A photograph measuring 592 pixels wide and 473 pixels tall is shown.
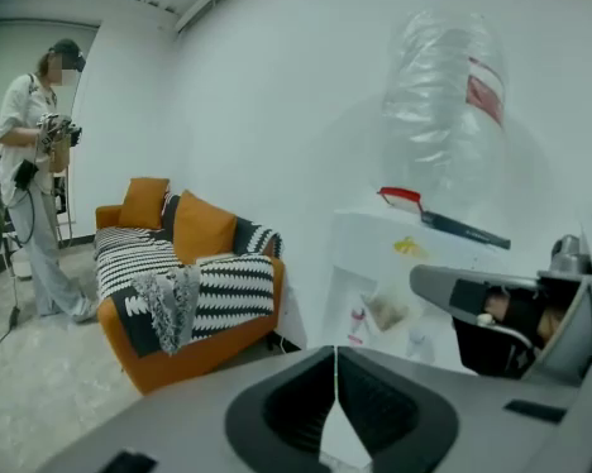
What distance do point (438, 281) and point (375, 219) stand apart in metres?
0.178

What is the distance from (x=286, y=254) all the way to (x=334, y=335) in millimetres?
521

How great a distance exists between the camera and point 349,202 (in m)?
0.648

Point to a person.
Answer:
(34,184)

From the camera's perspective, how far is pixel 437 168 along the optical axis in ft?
0.812

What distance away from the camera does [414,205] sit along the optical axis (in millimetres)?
286

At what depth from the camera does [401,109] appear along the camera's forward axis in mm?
269

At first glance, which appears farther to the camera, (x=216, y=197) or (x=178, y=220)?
(x=216, y=197)

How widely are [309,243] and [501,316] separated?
719 mm

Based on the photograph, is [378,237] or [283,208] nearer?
[378,237]

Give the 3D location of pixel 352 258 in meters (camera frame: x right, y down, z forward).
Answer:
(0.094, 0.037, 0.307)

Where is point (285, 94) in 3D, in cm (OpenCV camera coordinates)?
(-7.3, -64.4, 78.2)

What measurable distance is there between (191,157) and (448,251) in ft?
5.475

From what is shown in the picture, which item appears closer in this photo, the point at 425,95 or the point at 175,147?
the point at 425,95

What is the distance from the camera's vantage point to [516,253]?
0.308 metres

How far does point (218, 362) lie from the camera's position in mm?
665

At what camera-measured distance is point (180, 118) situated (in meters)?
1.540

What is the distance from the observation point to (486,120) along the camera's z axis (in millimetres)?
191
